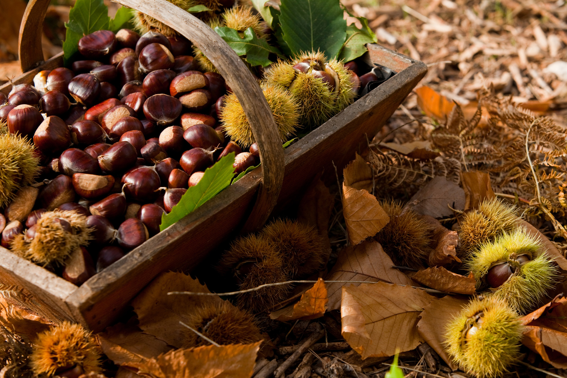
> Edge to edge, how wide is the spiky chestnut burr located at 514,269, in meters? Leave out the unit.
0.059
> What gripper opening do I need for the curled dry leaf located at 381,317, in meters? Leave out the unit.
0.049
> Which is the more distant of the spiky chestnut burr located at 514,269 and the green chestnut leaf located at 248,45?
green chestnut leaf
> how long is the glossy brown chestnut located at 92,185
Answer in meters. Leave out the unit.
0.027
